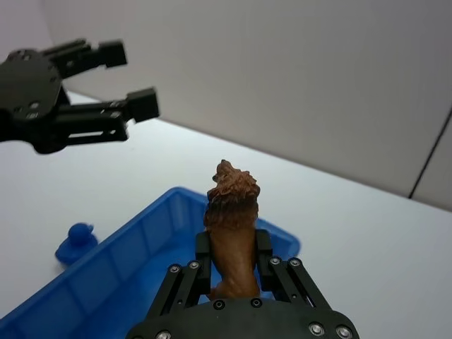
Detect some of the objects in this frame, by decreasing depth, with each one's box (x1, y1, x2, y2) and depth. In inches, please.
- blue rubber duck: [55, 223, 98, 266], 13.8 in
- blue plastic bin: [0, 188, 300, 339], 12.4 in

